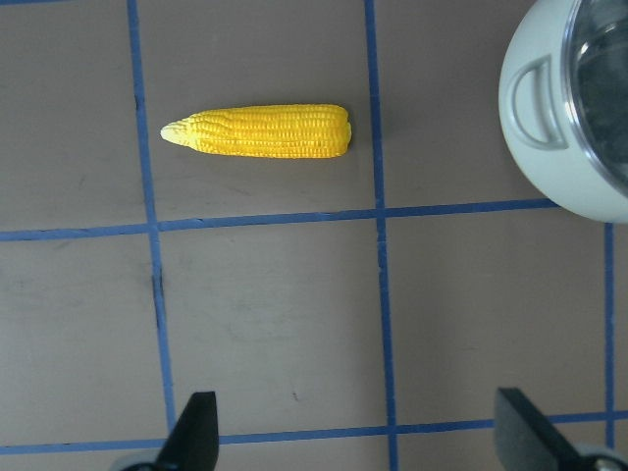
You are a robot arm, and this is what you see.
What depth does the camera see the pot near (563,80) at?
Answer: 13.0 inches
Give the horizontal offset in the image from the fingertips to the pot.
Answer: right: 6.6 inches
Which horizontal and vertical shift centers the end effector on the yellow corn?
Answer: left: 1.8 inches and up: 5.0 inches
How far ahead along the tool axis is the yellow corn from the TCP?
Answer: 11.0 inches
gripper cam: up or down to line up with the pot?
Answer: up
